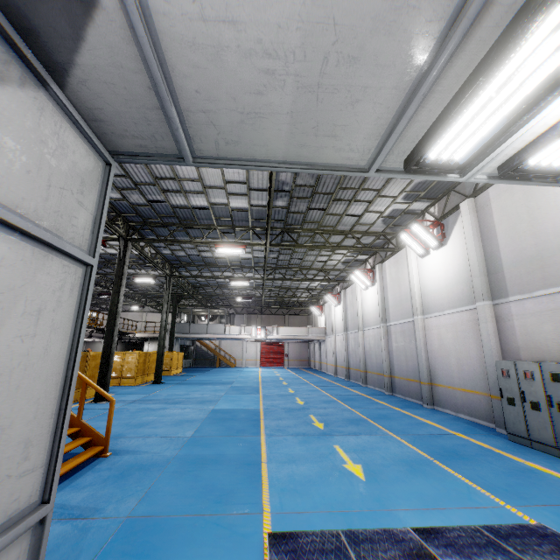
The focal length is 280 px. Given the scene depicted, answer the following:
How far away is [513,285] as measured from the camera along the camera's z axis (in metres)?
8.73

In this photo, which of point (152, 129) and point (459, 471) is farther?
point (459, 471)

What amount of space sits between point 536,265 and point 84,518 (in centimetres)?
1158

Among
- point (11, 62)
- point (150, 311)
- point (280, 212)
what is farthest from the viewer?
point (150, 311)

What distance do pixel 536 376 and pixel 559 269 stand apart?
2.89m

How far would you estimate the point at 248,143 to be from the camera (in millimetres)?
2609

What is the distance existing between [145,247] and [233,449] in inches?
618

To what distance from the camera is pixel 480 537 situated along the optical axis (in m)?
3.69

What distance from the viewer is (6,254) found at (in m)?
1.69

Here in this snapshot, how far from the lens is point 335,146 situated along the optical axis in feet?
8.63

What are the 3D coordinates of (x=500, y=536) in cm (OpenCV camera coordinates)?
(292, 341, 371)

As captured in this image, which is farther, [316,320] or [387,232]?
[316,320]

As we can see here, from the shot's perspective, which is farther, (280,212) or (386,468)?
(280,212)

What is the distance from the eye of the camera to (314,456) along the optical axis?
661 centimetres

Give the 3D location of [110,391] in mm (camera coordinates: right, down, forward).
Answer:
(-9883, 6512, 16344)

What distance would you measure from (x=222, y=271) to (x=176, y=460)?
19289 millimetres

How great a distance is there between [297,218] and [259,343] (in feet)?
105

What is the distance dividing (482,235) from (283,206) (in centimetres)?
815

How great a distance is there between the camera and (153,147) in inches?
105

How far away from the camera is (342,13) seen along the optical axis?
1.60 metres

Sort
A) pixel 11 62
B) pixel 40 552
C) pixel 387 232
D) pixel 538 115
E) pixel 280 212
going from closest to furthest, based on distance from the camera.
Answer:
pixel 11 62 < pixel 40 552 < pixel 538 115 < pixel 280 212 < pixel 387 232

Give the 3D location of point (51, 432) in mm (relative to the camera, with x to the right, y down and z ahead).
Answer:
(-1717, 1146, 2102)

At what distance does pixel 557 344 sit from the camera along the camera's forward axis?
7.38 metres
